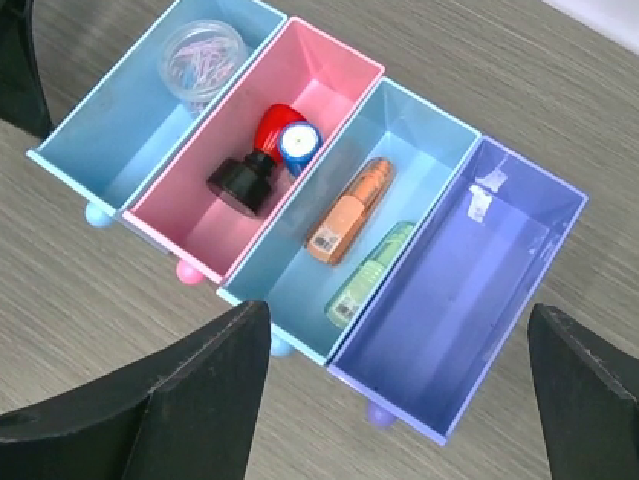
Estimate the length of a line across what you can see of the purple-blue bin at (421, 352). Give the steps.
Actual span ≈ 17.8 cm
Edge pixels: (377, 422), (530, 163)
Span in pixels = √((530 − 377)² + (422 − 163)²) = 301 px
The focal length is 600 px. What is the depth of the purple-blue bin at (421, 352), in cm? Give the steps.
Distance from the camera = focal length × actual span / span in pixels = 600 × 17.8 / 301 = 35.5 cm
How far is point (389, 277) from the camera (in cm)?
33.9
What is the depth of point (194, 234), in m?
0.416
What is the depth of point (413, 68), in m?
0.458
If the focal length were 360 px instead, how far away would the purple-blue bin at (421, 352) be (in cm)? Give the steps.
Distance from the camera = focal length × actual span / span in pixels = 360 × 17.8 / 301 = 21.3 cm
